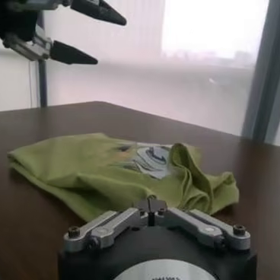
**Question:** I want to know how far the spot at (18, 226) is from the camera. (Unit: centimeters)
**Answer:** 26.1

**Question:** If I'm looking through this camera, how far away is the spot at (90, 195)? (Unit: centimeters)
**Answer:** 30.0

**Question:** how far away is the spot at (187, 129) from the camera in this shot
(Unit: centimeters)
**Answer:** 67.2

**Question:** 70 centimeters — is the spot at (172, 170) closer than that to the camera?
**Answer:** Yep

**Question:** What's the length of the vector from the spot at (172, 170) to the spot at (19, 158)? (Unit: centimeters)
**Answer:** 22.5

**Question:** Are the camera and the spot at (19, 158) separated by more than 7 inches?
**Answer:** Yep

